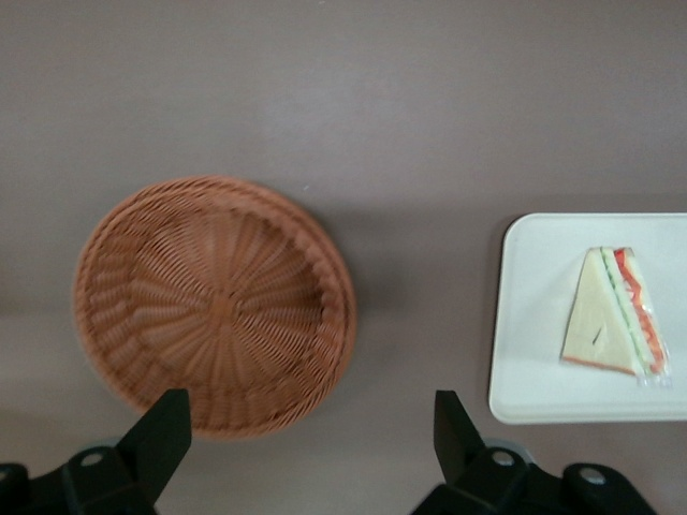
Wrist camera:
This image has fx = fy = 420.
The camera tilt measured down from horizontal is 77 degrees.
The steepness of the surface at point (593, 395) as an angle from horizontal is 1 degree.
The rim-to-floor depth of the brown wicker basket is 51 millimetres.
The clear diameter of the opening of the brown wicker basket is 272 millimetres.
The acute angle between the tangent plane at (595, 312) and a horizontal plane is 2 degrees.
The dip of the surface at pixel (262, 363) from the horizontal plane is 5 degrees.
